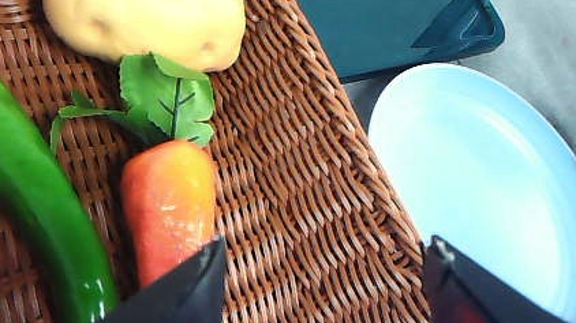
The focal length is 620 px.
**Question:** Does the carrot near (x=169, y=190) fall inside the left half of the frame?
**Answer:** yes

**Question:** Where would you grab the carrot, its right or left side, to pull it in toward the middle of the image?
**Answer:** right

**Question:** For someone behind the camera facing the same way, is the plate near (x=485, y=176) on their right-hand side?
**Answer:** yes

